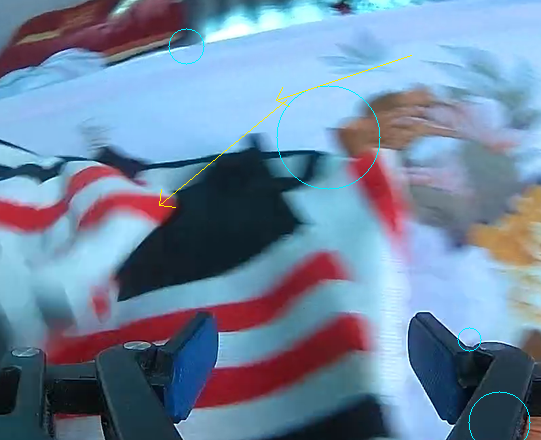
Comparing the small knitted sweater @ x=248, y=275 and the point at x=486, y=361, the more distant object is the small knitted sweater @ x=248, y=275.
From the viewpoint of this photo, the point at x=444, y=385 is 96 millimeters away.
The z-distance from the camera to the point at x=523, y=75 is 332 millimeters.
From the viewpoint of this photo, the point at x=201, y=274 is 240 millimeters away.
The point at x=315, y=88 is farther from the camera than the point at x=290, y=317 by 176 millimeters.
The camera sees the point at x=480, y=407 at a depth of 70 millimeters.
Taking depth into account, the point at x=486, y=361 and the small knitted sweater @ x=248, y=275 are 153 millimeters apart.
